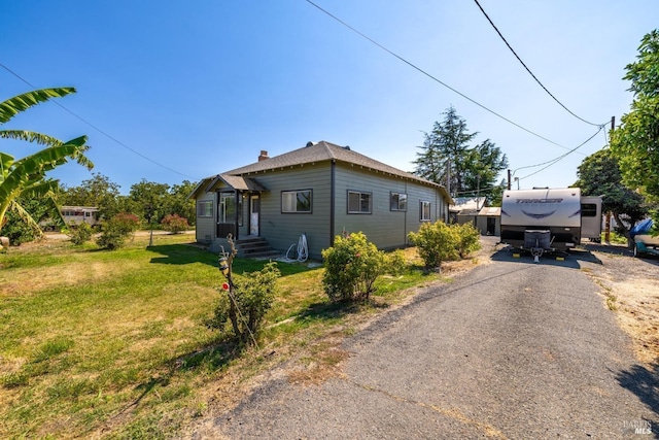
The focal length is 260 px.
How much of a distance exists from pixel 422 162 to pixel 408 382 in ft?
130

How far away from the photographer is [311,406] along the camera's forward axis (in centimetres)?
244

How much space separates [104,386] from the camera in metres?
2.97

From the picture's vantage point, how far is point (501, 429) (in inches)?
84.7

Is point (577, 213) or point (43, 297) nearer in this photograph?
point (43, 297)

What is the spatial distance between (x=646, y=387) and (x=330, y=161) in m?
9.09

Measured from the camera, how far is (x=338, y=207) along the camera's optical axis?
10.5 m

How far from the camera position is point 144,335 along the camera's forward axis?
4.24 metres

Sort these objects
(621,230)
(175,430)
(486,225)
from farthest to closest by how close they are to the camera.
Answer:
1. (486,225)
2. (621,230)
3. (175,430)

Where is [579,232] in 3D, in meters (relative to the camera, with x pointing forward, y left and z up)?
(10.78, -10.35, -0.51)

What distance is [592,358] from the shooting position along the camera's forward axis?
3322 mm

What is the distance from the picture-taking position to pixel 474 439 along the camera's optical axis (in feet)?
6.71

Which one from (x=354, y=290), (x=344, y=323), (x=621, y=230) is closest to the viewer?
(x=344, y=323)

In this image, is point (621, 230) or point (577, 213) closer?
point (577, 213)

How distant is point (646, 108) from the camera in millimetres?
3279

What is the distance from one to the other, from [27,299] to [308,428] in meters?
7.61

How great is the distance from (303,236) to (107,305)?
6.66 metres

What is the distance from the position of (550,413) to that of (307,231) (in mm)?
9348

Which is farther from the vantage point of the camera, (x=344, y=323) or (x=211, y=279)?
(x=211, y=279)

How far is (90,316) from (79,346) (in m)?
1.37

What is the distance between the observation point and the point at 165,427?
223 centimetres

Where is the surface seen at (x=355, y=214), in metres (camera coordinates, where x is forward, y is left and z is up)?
(11.39, -1.15, 0.23)

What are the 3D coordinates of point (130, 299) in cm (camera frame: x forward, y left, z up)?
(593, 454, -181)
